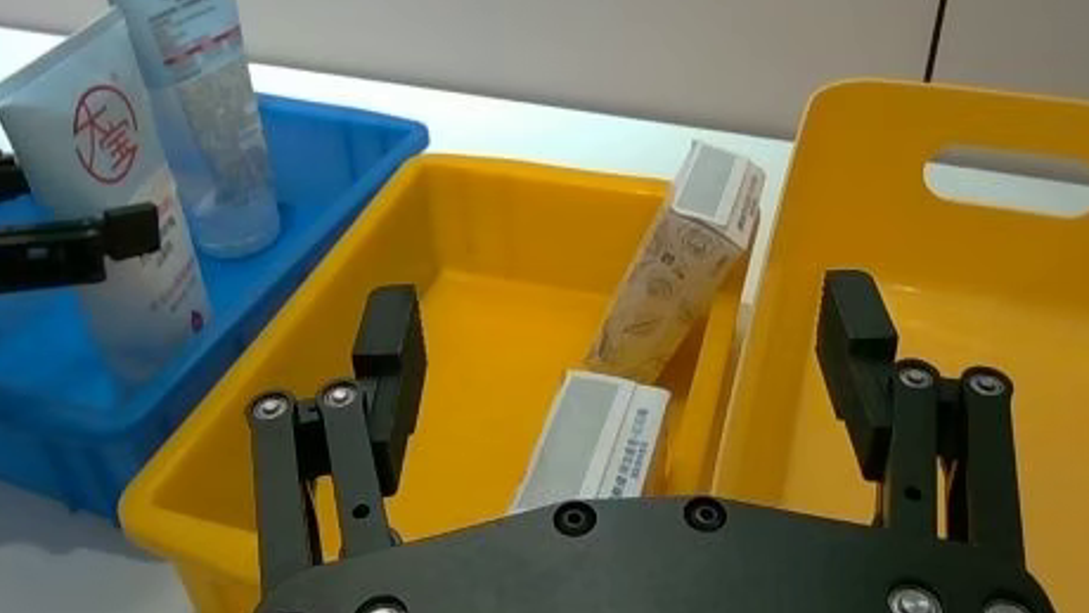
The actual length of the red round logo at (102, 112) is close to 1.4 inches.
